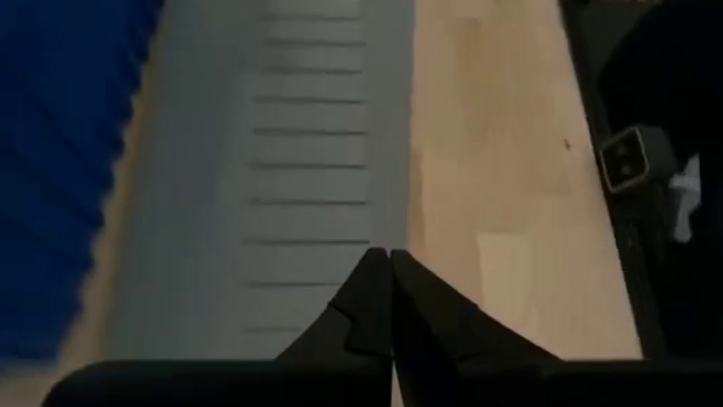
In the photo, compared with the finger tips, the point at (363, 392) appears lower.
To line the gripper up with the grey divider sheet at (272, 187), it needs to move 7.3 cm to the left.
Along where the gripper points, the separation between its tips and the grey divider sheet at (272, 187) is 23.9 cm.
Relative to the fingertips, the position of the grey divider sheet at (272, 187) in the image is higher.
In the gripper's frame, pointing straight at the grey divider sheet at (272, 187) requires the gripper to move down.
